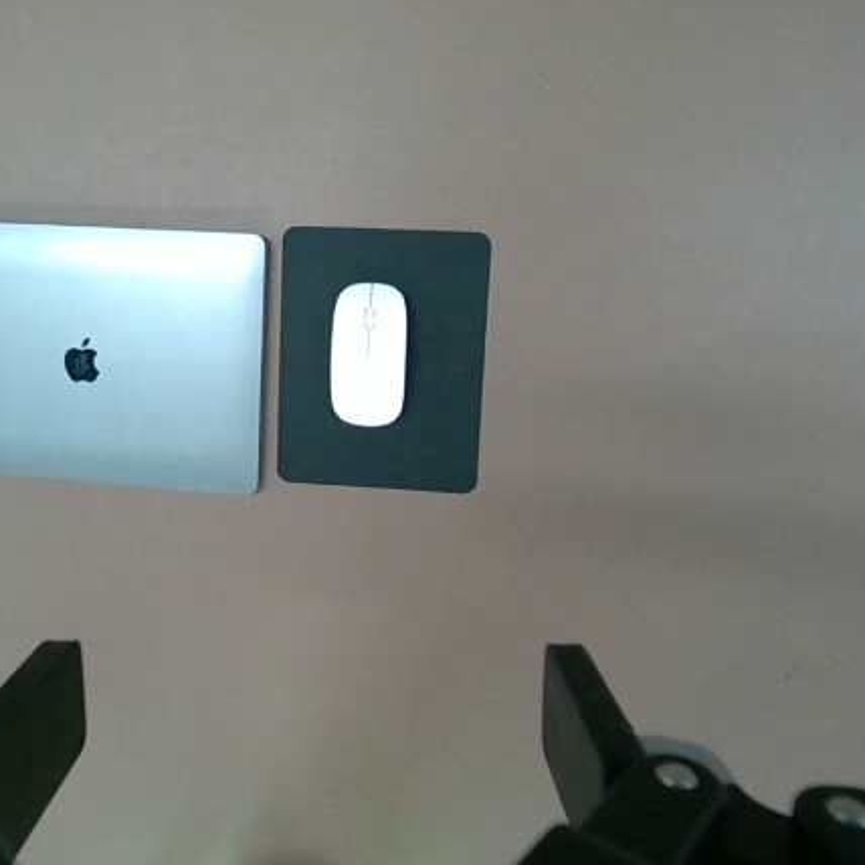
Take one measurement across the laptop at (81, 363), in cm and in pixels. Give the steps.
Physical size ≈ 21.0 cm
Opposite edges: (76, 479), (88, 227)
Size in pixels = √((88 - 76)² + (479 - 227)²) = 252 px
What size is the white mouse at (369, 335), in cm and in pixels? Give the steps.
Physical size ≈ 11.2 cm
Opposite edges: (365, 425), (372, 283)
Size in pixels = √((372 - 365)² + (425 - 283)²) = 142 px
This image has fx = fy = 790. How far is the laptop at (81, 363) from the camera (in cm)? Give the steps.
Depth = focal length × physical size / size in pixels = 790 × 21.0 / 252 = 65.8 cm
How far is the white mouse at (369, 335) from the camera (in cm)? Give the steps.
Depth = focal length × physical size / size in pixels = 790 × 11.2 / 142 = 62.3 cm
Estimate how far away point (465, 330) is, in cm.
61.8
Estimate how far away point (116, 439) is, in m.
0.651
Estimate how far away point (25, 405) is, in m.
0.656
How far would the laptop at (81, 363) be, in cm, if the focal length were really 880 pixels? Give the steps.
Depth = focal length × physical size / size in pixels = 880 × 21.0 / 252 = 73.3 cm
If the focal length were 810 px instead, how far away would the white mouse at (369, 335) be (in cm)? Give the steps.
Depth = focal length × physical size / size in pixels = 810 × 11.2 / 142 = 63.9 cm
